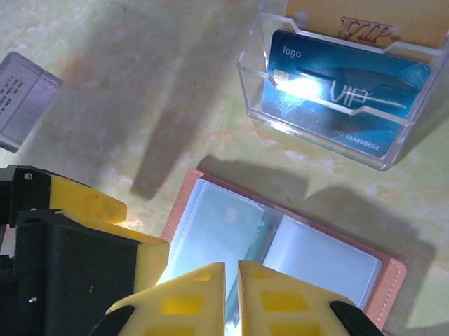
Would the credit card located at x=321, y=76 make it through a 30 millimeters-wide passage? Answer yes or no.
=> No.
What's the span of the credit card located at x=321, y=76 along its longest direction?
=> About 79 millimeters.
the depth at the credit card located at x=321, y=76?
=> About 160 millimeters.
